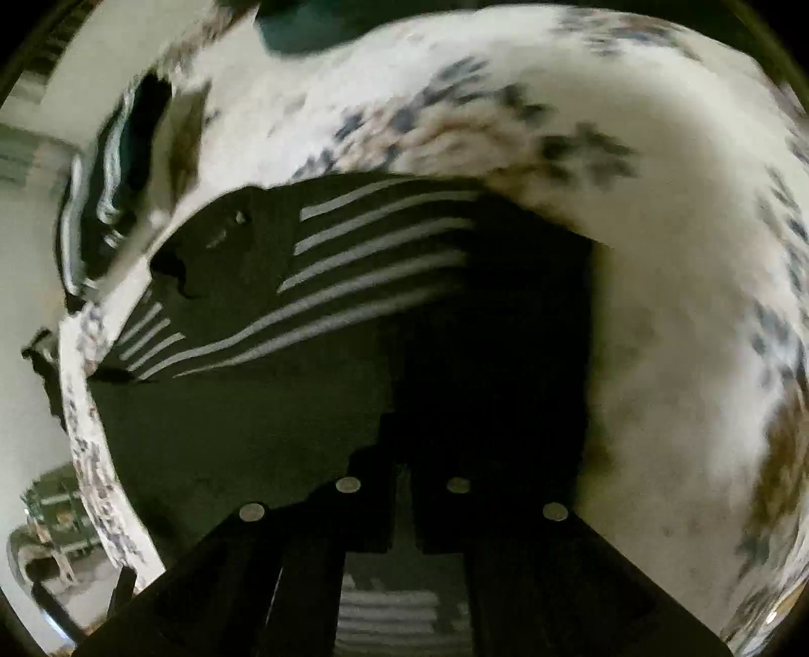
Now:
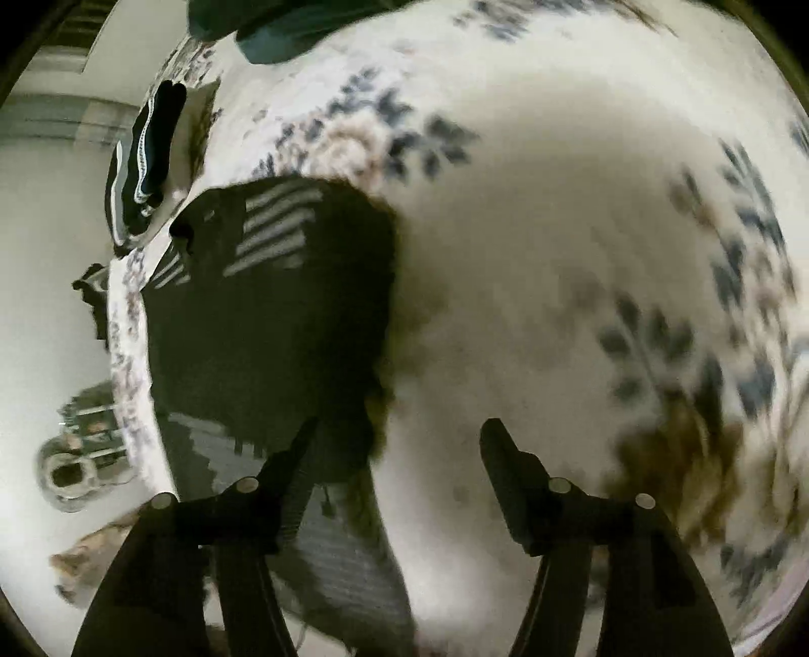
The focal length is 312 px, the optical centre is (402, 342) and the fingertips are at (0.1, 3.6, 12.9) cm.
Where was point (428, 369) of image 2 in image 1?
[644, 409]
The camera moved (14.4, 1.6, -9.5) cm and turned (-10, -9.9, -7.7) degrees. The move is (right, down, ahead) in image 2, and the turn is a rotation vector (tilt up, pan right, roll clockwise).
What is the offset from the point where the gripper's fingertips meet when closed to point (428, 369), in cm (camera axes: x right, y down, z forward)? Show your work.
In image 1: (644, 409)
Lens distortion: too large to triangulate
Estimated depth ~ 22.4 cm
Right of the camera = (x - centre x) * depth / focal length = (428 - 402) * 22.4 / 312 = 1.9 cm
Down from the camera = (y - centre y) * depth / focal length = (369 - 342) * 22.4 / 312 = 1.9 cm
From the fingertips = (right, down, depth) - fingertips = (1.9, 1.9, 22.4) - (0.1, 3.6, 12.9) = (1.8, -1.7, 9.5) cm
Between the fingers? no
